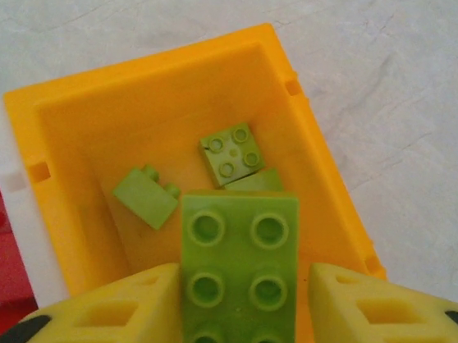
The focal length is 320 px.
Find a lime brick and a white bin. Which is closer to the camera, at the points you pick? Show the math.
Lime brick: pixel (240, 281), depth ≈ 8.5 cm
White bin: pixel (6, 181), depth ≈ 11.9 cm
Compare the depths: 8.5 < 11.9
Answer: lime brick
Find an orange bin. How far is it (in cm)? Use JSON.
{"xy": [148, 63], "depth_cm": 13.7}
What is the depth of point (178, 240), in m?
0.199
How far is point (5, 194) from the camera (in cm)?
11.8
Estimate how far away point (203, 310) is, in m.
0.085
